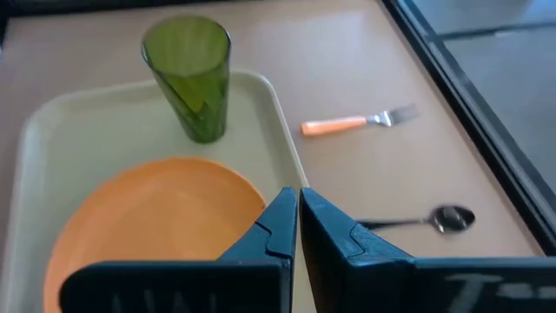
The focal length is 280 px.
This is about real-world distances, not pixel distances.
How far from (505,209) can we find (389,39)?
0.39 m

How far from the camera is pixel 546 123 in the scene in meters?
1.96

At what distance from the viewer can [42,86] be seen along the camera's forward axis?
47.0 cm

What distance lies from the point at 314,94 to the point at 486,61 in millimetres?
2334

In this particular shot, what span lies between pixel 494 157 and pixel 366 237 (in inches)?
20.57

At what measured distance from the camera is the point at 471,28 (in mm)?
2300

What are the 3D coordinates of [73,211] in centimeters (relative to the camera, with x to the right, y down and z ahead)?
(-27.1, 7.2, 36.9)

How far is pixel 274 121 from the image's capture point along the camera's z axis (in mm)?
452

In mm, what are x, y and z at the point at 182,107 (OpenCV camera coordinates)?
(-121, -63, 356)

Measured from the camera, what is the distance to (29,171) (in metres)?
0.37

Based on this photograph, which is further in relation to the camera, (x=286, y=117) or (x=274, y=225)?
(x=286, y=117)

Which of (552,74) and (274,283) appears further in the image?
(552,74)

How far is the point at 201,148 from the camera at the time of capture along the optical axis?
42.8cm

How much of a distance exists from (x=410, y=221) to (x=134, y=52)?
557 millimetres

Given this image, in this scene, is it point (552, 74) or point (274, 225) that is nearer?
point (274, 225)

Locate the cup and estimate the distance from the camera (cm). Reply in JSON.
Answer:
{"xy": [188, 77], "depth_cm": 30.9}

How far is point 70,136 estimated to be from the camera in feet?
1.36

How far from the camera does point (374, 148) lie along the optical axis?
455mm
